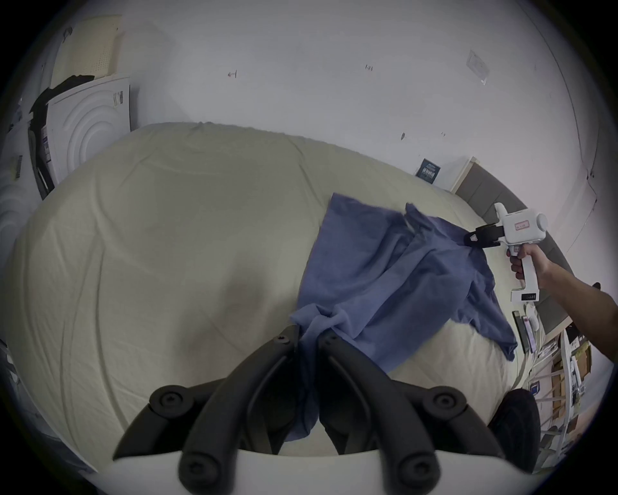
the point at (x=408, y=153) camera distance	93.1 centimetres.
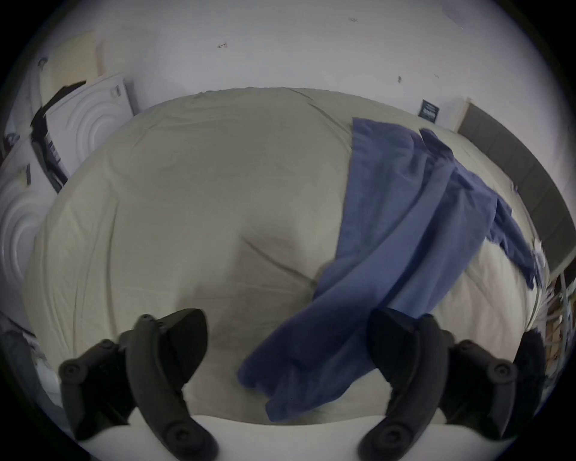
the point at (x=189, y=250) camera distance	12.4 centimetres.
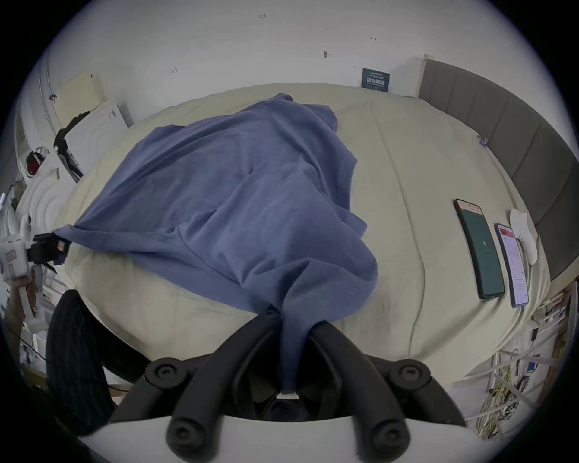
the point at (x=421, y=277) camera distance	14.0 centimetres.
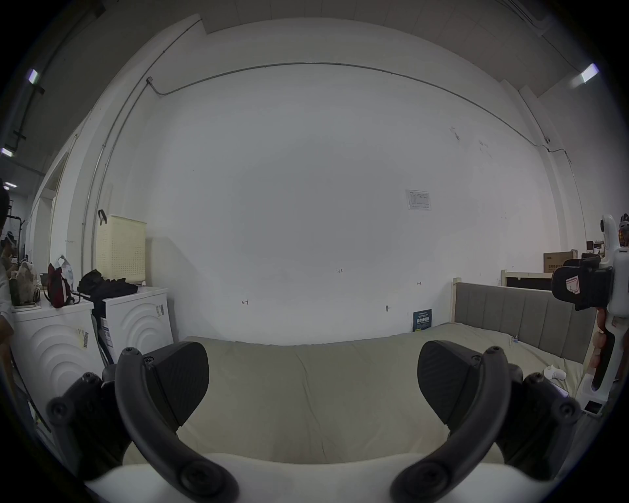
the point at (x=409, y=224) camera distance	125.4 centimetres.
